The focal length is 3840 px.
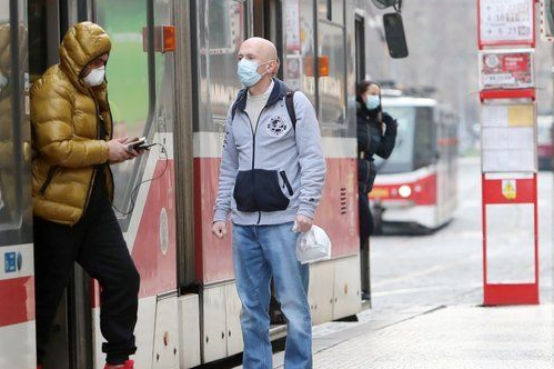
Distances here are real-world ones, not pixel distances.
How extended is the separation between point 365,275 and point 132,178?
1504 centimetres

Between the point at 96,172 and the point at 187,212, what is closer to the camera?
the point at 96,172

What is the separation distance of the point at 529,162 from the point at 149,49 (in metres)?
14.6

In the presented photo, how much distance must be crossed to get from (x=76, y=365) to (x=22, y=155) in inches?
77.3

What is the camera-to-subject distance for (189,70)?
2296cm

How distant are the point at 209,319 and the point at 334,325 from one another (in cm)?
885

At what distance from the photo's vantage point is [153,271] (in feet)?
68.8

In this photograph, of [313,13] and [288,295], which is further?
[313,13]

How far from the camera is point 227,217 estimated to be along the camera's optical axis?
19.6 meters

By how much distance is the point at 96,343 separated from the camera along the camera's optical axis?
1911 centimetres

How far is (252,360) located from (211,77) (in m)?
4.07

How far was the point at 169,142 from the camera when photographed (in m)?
22.0

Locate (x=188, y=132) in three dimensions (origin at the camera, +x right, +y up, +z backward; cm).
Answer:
(-53, 31, -2296)

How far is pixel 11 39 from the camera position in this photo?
17254mm

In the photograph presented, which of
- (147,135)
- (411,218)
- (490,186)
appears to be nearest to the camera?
(147,135)

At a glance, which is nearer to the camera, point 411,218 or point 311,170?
point 311,170

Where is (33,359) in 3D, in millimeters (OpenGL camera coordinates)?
(-1097, -789, -17290)

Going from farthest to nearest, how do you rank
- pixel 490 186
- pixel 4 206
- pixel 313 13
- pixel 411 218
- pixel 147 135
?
pixel 411 218, pixel 490 186, pixel 313 13, pixel 147 135, pixel 4 206

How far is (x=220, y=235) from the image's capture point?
19.2 m

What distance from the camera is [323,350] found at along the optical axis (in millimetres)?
25911

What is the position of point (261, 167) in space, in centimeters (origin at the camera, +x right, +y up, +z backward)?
(-8, 9, -1949)

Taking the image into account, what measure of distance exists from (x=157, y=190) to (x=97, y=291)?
2.20 m

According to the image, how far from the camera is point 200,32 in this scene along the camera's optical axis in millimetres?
23244
